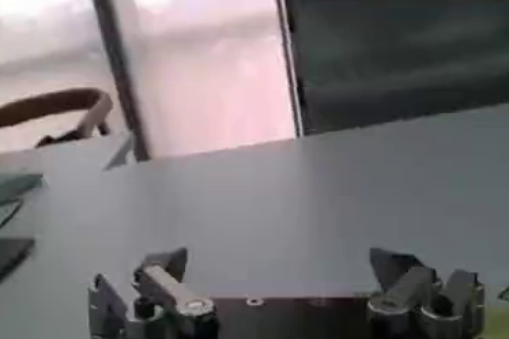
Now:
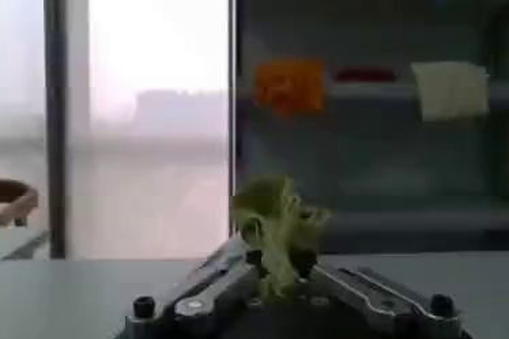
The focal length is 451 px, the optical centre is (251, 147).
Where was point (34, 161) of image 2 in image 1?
[96, 62]
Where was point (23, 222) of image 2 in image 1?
[106, 127]
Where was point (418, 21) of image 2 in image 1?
out of view
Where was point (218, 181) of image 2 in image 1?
[275, 54]
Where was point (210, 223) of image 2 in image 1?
[272, 99]
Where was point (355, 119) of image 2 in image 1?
out of view
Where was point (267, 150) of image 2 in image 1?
[319, 18]
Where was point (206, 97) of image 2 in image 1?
out of view
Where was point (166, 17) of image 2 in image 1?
out of view
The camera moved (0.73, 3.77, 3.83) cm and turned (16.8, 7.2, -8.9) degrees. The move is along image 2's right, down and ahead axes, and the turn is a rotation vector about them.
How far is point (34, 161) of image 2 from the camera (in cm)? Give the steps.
Same point in image 1: (96, 62)
Lens distortion: small
Without the rotation = (96, 62) rotated by (-16.8, -7.2, 8.9) degrees = (39, 166)
Parallax in x = 39 - 34 = 5 px, too small to triangulate
Depth by eye: about 176.3 cm
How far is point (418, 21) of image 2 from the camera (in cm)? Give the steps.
Same point in image 1: out of view, so can't triangulate
Depth by eye: about 158.8 cm
